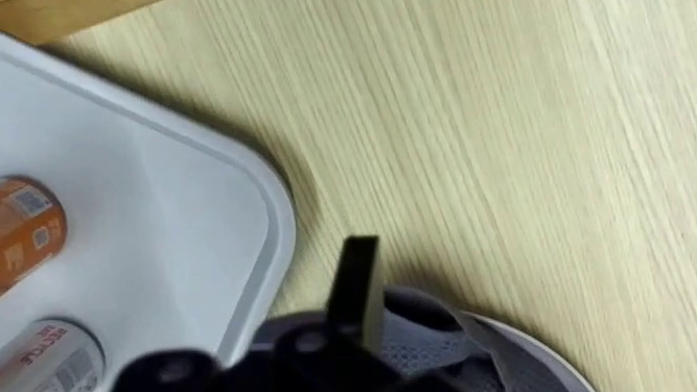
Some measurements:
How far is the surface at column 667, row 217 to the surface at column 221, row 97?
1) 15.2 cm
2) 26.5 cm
2
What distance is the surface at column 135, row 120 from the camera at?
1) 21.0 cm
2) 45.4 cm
2
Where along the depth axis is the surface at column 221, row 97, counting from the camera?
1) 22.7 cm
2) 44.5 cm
2
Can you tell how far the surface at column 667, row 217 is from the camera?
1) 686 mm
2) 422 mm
2
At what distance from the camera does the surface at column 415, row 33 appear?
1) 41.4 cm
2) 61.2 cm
1
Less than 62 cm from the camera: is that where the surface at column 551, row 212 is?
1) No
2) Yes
2
